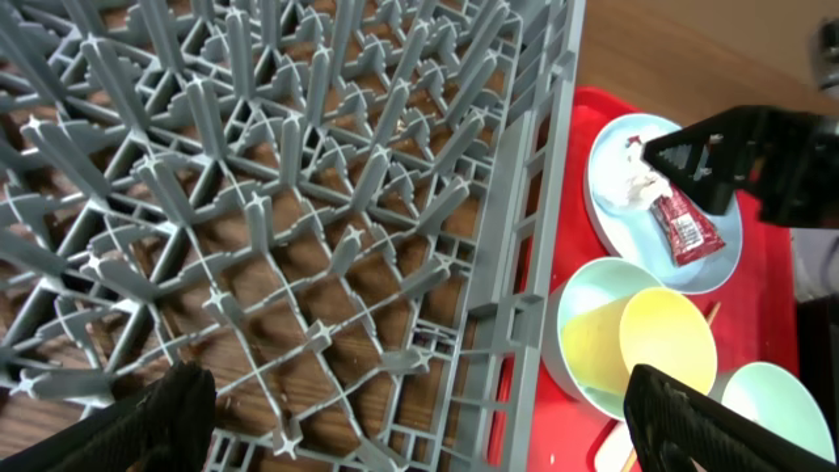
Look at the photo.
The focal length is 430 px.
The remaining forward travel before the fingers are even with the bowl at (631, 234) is 11.4 inches.
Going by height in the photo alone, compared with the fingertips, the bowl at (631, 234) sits higher.
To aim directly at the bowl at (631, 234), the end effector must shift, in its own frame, down.
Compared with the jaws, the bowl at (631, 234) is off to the right.
